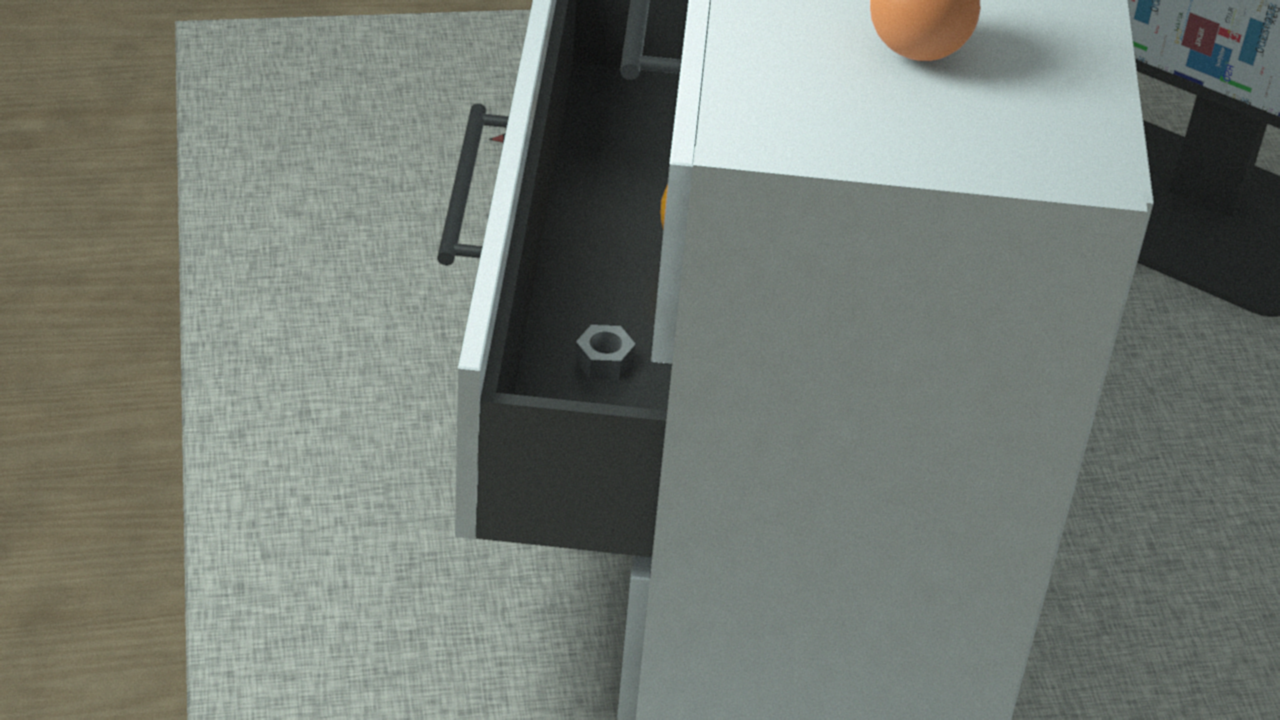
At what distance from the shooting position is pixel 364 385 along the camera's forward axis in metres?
1.710

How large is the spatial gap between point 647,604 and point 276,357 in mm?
448

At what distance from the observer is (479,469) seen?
133.8 centimetres

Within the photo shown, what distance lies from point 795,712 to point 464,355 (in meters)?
0.316

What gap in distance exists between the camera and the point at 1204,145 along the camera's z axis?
1883mm

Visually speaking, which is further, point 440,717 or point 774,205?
point 440,717

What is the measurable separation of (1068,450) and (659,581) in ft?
0.821

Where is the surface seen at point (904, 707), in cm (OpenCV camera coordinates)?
(15.8, 20.8, 141.0)

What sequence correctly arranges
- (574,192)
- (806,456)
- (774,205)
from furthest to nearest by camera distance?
(574,192), (806,456), (774,205)

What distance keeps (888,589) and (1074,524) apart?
354 millimetres

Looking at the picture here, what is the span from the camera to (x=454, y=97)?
1.972 metres

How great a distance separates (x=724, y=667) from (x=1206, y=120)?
2.363ft

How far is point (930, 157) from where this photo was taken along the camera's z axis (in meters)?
1.166

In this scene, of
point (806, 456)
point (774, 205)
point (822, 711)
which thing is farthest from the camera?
point (822, 711)

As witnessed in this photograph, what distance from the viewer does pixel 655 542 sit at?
1331 millimetres

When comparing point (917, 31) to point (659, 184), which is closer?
point (917, 31)

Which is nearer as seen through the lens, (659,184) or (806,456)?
(806,456)

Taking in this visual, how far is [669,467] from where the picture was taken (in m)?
1.290

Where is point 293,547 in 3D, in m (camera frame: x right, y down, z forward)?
(-0.234, 0.127, 1.590)

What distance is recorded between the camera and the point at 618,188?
1.621 metres

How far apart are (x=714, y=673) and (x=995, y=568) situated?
188 mm

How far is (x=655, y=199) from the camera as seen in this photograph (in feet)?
5.299

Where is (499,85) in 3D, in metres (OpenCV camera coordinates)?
(-0.119, -0.232, 1.989)
